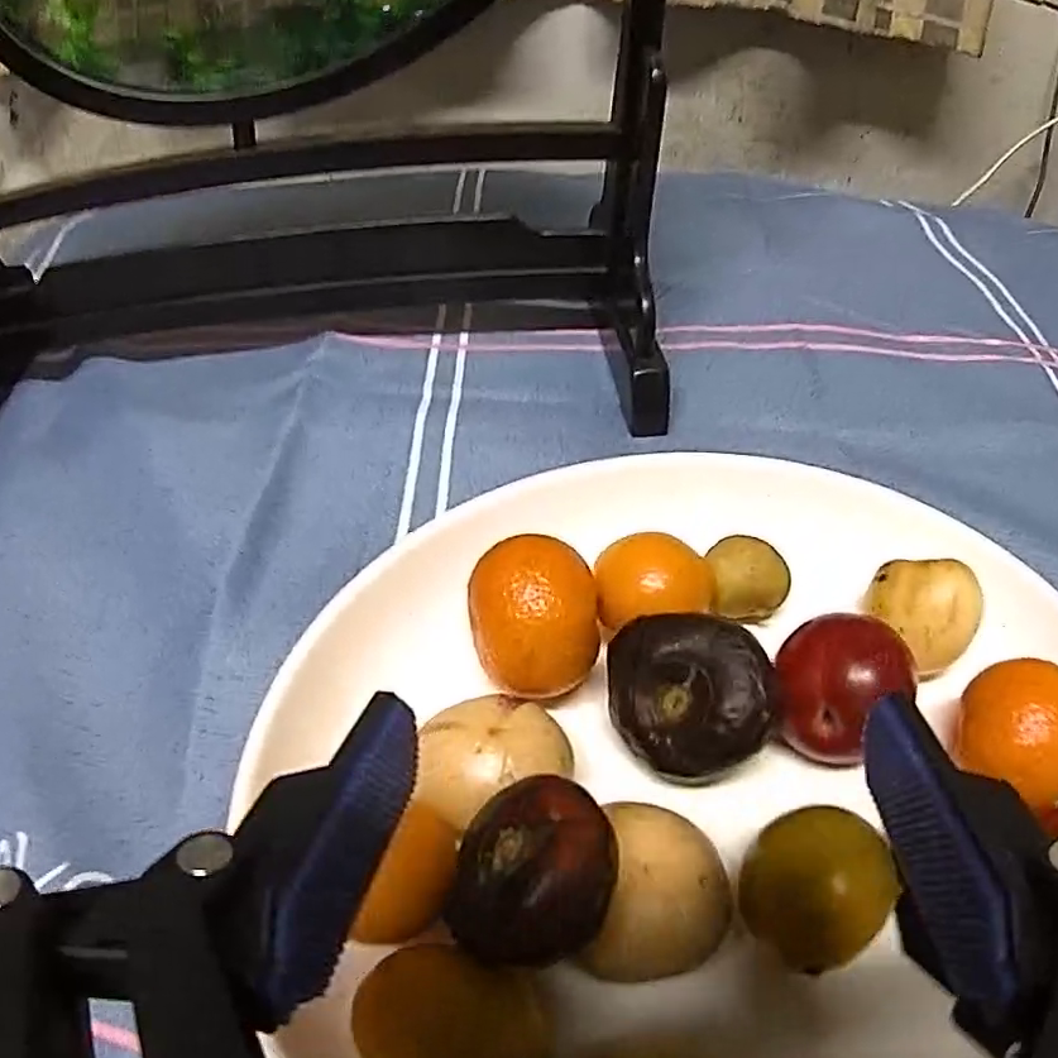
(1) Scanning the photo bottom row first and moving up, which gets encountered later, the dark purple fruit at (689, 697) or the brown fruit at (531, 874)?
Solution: the dark purple fruit
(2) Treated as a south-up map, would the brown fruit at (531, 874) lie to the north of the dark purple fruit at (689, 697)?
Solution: yes
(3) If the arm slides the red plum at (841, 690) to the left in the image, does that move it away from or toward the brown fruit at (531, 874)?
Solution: toward
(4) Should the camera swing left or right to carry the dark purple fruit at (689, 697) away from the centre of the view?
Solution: left
